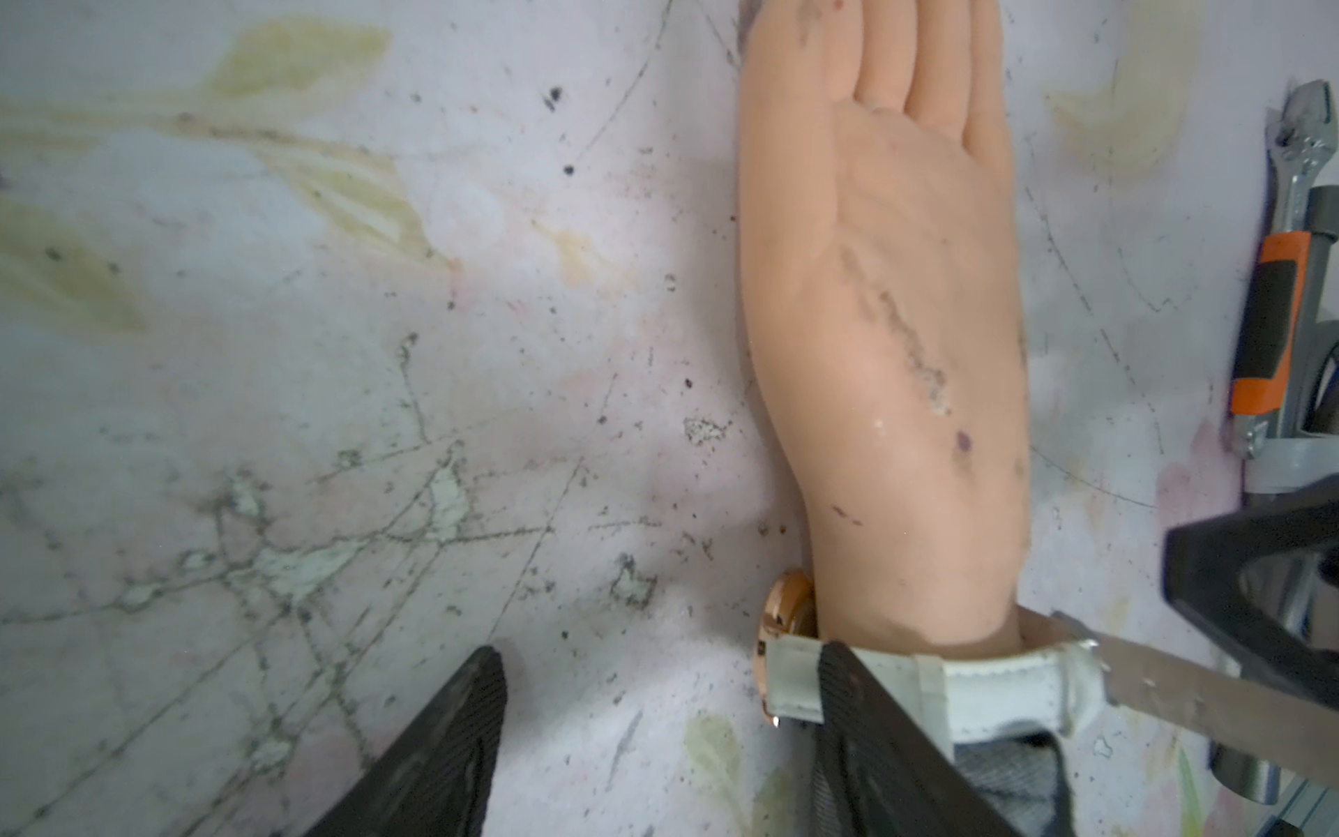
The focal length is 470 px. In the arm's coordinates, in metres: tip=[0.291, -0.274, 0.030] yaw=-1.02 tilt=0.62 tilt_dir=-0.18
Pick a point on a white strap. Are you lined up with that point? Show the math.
White strap: at (973, 702)
Where the gripper would land if it went straight down: (632, 639)
Error right in the picture ≈ 0.046 m
Error up in the picture ≈ 0.001 m
Picture right, in the arm's axes = (cos(yaw), sin(yaw)) = (cos(-1.02), sin(-1.02)) = (0.523, -0.852)
Picture up, in the arm's axes = (-sin(yaw), cos(yaw)) = (0.852, 0.523)
Move = error right * picture right + error up * picture up = 0.046 * (0.523, -0.852) + 0.001 * (0.852, 0.523) = (0.025, -0.039) m
New position = tip + move = (0.291, -0.274) + (0.025, -0.039) = (0.316, -0.313) m
Distance to move = sqrt(0.025^2 + (-0.039)^2) = 0.046 m
Lined up (within 0.02 m)? 0.046 >= 0.02, so no
